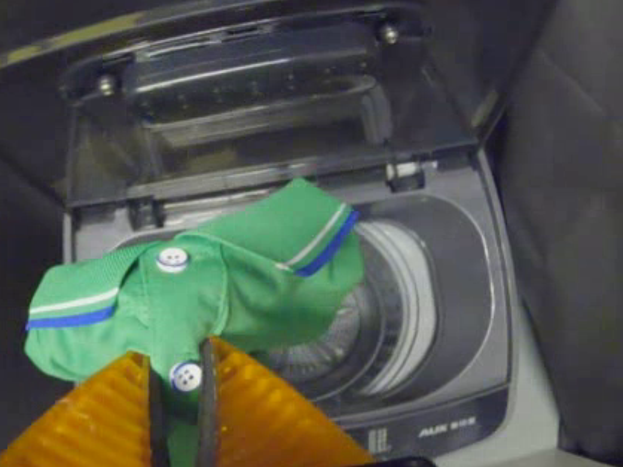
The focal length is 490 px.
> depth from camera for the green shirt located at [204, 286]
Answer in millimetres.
Maybe 156 mm.
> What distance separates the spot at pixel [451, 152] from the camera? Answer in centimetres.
Roughly 42.5 cm from the viewpoint.
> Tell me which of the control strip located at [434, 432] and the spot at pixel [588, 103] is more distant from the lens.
That's the spot at pixel [588, 103].
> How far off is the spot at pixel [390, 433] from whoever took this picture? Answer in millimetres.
Roughly 399 mm.
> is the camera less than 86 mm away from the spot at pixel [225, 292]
No
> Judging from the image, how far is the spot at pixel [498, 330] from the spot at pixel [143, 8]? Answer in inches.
The distance is about 27.5 in.
